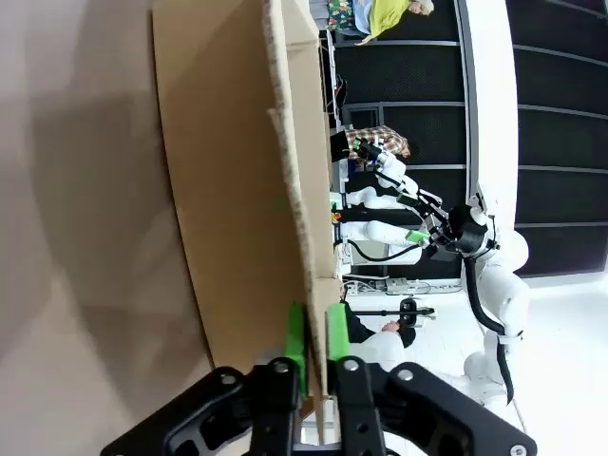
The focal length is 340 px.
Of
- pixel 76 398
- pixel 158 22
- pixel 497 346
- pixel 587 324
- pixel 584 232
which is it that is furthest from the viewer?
pixel 584 232

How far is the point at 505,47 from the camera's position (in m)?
3.502

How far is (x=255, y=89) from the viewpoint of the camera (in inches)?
6.72

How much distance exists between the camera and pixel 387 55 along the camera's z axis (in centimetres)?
393.7

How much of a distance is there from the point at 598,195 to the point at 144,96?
5968mm

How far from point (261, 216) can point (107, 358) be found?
0.393 feet

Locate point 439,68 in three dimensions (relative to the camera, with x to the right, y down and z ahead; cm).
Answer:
(176.2, -213.4, 389.0)

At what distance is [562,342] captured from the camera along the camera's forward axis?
322.1cm

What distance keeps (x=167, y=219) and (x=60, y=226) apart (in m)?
0.093

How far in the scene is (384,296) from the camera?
15.846ft

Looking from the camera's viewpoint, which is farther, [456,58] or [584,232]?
[584,232]

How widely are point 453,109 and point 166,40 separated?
4641mm

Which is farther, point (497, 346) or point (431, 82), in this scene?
point (431, 82)

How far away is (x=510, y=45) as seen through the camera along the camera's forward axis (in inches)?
136.87

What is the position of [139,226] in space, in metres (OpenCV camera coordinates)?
(-0.102, -0.004, 0.197)

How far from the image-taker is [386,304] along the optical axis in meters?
4.700

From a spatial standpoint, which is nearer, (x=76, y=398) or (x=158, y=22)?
(x=76, y=398)

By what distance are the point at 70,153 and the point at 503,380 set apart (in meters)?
1.001

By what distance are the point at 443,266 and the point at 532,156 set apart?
2100 millimetres

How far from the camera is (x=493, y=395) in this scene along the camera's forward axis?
777 millimetres

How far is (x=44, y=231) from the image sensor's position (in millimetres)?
123

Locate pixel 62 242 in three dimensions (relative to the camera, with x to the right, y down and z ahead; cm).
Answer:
(-11.4, 0.5, 13.5)

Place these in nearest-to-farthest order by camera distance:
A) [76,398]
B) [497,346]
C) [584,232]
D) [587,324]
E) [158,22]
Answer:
1. [76,398]
2. [158,22]
3. [497,346]
4. [587,324]
5. [584,232]
